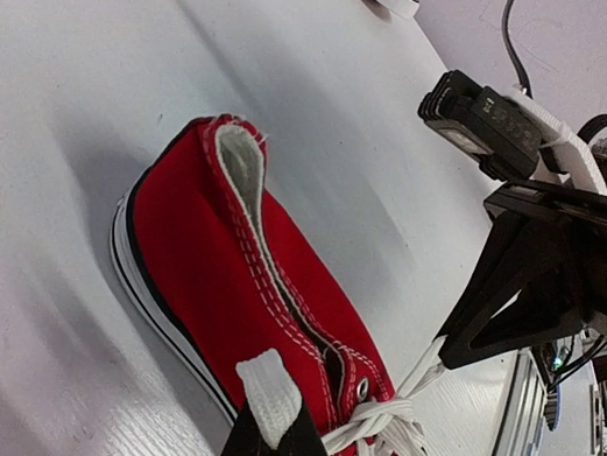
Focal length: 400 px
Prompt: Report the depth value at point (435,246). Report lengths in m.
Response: 0.323 metres or so.

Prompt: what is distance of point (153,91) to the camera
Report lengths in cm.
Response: 17.8 centimetres or so.

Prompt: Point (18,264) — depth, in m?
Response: Point (18,264) sits about 0.116 metres away.

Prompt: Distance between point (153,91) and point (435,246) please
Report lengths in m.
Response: Roughly 0.249 metres.

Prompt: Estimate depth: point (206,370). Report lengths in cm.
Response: Roughly 13.4 centimetres.

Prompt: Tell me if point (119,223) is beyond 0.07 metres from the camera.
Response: Yes

